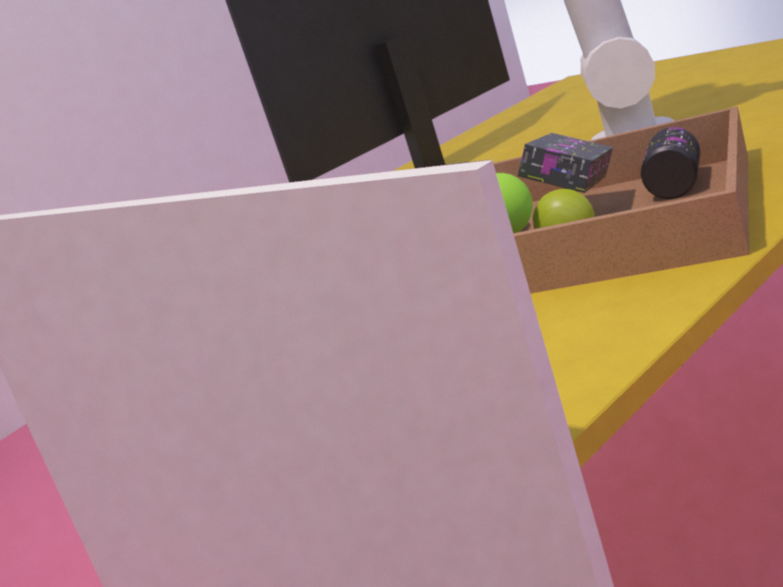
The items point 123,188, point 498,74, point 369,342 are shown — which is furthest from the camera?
point 123,188

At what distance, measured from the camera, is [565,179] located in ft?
4.321

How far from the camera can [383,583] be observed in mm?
1116

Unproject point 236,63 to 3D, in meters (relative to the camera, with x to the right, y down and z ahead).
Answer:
(-0.673, -0.998, 4.447)

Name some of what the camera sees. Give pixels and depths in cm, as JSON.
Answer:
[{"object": "box", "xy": [565, 161], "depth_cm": 131.2}]

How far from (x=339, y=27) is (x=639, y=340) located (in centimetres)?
95.3

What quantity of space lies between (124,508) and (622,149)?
0.905 metres

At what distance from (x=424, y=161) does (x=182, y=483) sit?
78.9 cm

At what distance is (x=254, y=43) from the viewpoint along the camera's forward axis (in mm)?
1634

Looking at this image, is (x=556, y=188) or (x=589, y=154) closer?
(x=589, y=154)

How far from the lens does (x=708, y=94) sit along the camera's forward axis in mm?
1930

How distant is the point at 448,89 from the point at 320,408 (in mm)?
1043

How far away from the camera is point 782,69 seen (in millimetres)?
1930

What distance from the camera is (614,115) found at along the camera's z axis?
1.658 meters

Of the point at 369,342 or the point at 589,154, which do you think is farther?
the point at 589,154

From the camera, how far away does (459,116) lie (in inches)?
229.09

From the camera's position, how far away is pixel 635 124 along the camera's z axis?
1.654 meters

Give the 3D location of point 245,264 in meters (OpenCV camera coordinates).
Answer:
(-0.145, -0.029, 1.025)
